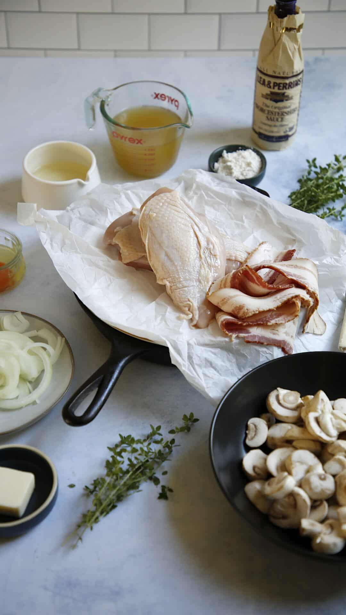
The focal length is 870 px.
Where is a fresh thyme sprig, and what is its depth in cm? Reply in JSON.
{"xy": [128, 472], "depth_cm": 85.5}
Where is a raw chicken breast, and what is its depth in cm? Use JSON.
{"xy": [182, 252], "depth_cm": 96.9}
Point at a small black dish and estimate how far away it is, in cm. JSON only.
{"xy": [235, 149], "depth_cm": 117.9}
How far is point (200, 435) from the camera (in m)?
0.903
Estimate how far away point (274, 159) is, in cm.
122.1
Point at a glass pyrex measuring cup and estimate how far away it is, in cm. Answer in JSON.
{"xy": [143, 125], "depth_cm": 117.3}
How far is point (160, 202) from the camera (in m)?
0.998
